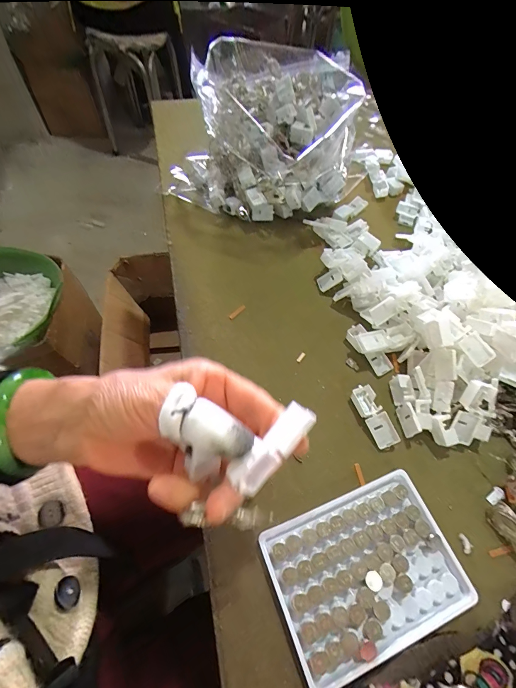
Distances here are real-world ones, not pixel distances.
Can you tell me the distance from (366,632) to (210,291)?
313 millimetres

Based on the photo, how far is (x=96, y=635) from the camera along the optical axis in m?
0.243

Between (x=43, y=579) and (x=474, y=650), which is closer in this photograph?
(x=474, y=650)

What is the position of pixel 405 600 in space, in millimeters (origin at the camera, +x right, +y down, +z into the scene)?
(102, 178, 231)

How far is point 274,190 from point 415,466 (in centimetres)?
33.2

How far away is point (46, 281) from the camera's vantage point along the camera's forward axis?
35.83 inches

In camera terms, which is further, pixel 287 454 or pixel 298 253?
pixel 298 253

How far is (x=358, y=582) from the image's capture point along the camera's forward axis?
232 mm

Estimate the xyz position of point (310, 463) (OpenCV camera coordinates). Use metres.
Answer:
(0.044, 0.100, 0.280)

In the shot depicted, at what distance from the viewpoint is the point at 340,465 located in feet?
0.920

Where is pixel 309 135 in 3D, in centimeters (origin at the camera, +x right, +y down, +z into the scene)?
(6.0, -24.6, 39.2)

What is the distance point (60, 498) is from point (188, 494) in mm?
188

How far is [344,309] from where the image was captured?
36.6 centimetres

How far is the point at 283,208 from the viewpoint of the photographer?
416 millimetres

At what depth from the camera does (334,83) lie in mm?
407

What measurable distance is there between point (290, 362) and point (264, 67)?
41.6 centimetres

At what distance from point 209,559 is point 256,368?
16.1cm

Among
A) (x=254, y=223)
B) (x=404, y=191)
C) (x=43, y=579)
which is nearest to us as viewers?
(x=43, y=579)

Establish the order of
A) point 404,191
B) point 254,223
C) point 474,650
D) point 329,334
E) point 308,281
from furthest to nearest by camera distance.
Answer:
point 404,191, point 254,223, point 308,281, point 329,334, point 474,650

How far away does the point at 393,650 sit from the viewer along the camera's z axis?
0.215 m

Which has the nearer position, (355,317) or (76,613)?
(76,613)

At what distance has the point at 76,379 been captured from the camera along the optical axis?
0.217m

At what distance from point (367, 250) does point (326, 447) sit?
0.791 feet
